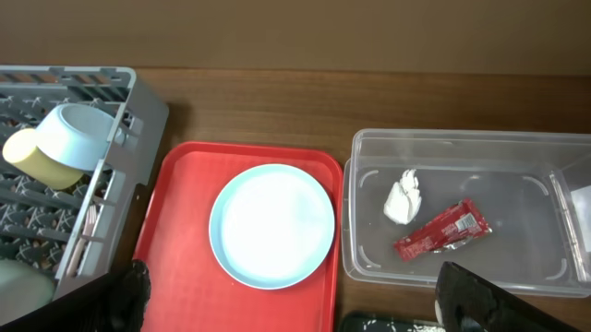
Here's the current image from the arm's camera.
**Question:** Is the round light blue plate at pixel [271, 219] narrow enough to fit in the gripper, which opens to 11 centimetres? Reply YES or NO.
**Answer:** NO

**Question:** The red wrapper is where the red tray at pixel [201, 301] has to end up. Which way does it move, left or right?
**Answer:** right

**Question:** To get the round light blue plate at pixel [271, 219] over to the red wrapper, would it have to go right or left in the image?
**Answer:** right

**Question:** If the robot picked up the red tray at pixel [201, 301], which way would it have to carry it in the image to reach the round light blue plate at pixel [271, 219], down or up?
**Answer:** up

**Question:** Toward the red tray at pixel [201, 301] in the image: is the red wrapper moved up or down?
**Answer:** down

